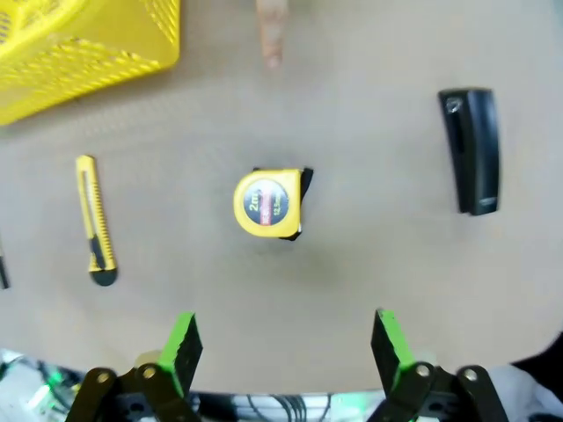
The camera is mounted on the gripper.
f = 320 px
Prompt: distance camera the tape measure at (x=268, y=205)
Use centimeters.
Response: Looking through the camera, the tape measure at (x=268, y=205) is about 27.2 centimeters away.

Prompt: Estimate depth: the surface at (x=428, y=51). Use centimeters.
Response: The camera sees the surface at (x=428, y=51) at a depth of 25.9 centimeters.

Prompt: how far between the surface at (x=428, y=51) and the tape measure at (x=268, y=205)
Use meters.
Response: The estimated distance from the tape measure at (x=268, y=205) to the surface at (x=428, y=51) is 0.216 meters.

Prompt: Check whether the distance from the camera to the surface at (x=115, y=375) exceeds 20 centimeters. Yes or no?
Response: no

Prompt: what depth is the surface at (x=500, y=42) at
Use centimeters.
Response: From the viewpoint of this photo, the surface at (x=500, y=42) is 24.8 centimeters away.

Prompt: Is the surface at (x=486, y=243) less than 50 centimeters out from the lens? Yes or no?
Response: yes

